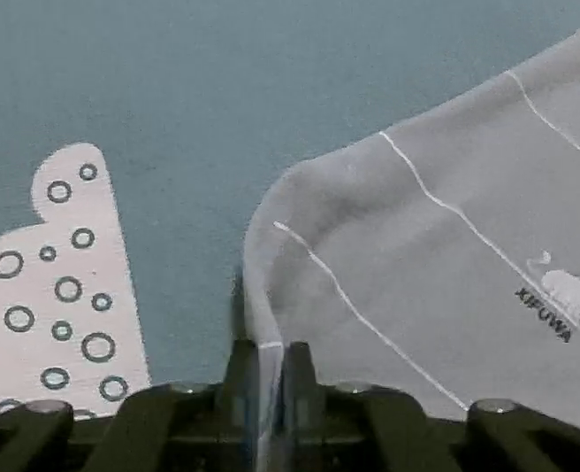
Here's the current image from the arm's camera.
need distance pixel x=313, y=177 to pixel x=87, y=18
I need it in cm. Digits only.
11.0

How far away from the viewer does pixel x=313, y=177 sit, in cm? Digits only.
19.5

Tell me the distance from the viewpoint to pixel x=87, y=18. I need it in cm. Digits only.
23.0

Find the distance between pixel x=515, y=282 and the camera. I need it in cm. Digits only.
18.9

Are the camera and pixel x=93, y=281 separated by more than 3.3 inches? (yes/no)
Yes.

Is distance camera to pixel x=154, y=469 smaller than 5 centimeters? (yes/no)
No.

